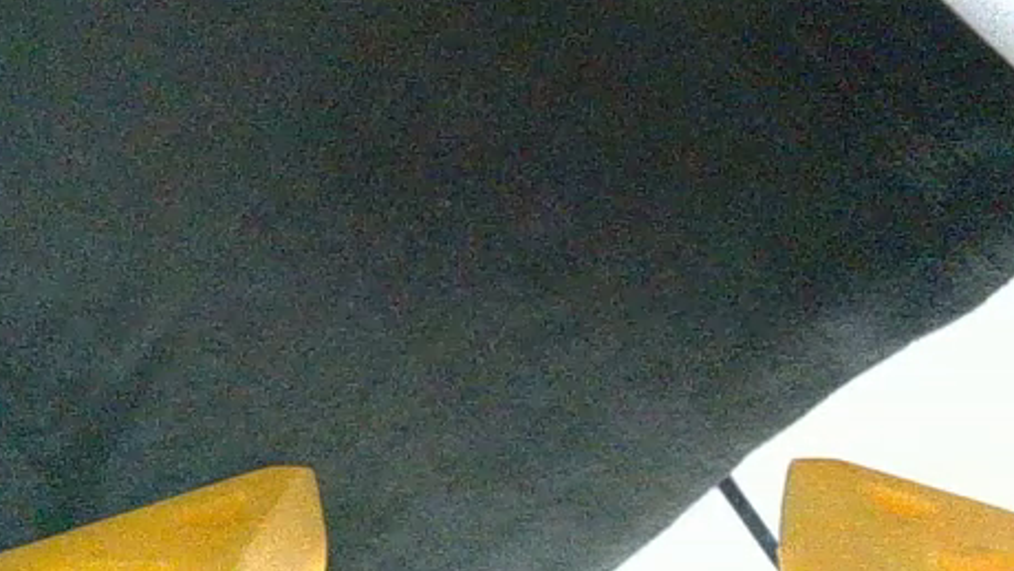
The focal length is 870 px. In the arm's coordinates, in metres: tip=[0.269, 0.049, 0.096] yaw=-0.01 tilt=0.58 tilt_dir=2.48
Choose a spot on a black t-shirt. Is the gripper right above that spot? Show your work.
Black t-shirt: at (378, 47)
Where the gripper would land: (750, 311)
Error right in the image ≈ -0.079 m
Error up in the image ≈ 0.053 m
Image right, in the arm's axes = (cos(yaw), sin(yaw)) = (cos(-0.01), sin(-0.01)) = (1.000, -0.010)
Image up, in the arm's axes = (-sin(yaw), cos(yaw)) = (0.010, 1.000)
Move = error right × image right + error up × image up = -0.079 × (1.000, -0.010) + 0.053 × (0.010, 1.000) = (-0.078, 0.054) m
Goal = tip + move = (0.269, 0.049) + (-0.078, 0.054) = (0.191, 0.103) m
Distance to move = √((-0.078)² + 0.054²) = 0.095 m
Lined up (within 0.02 m)? 0.095 ≥ 0.02, so no
